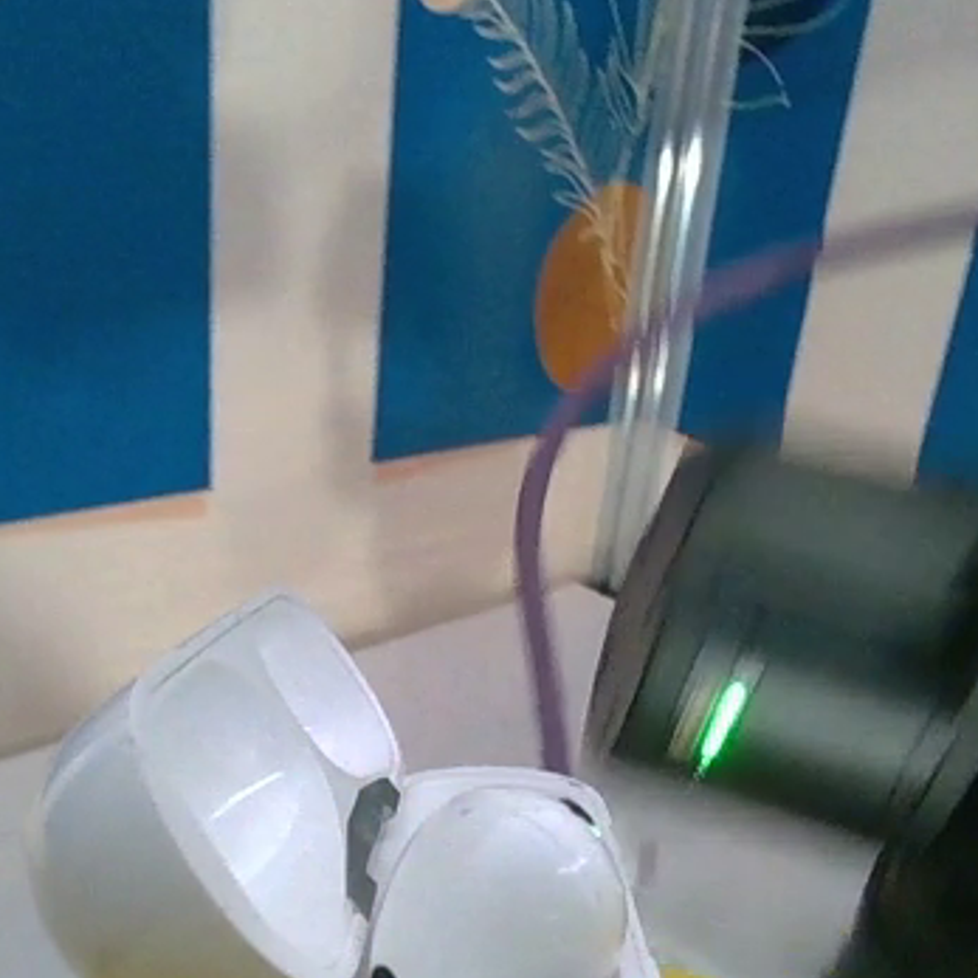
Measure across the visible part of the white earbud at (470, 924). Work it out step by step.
Physical span ~ 1.5 cm
Edge pixels: (376, 920), (624, 931)
Span in the image = sqrt((624 - 376)**2 + (931 - 920)**2) = 248 px
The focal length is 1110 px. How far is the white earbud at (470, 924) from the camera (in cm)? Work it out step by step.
Distance from the camera = focal length * physical span / span in the image = 1110 * 1.5 / 248 = 6.7 cm
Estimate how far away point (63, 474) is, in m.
0.622
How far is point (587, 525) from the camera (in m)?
0.964
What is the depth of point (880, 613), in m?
0.181
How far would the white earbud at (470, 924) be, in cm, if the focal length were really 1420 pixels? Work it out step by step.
Distance from the camera = focal length * physical span / span in the image = 1420 * 1.5 / 248 = 8.6 cm
